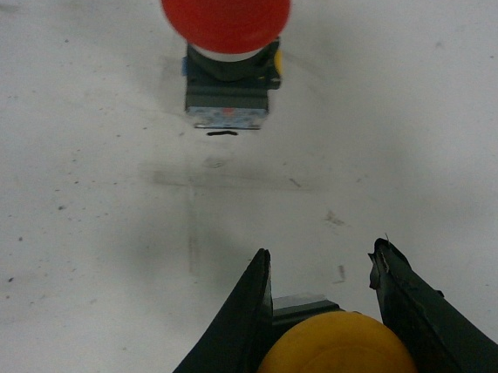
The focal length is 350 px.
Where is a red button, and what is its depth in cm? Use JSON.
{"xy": [229, 8], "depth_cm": 10.1}
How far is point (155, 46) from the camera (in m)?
0.18
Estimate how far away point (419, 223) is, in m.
0.17
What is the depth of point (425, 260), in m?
0.17
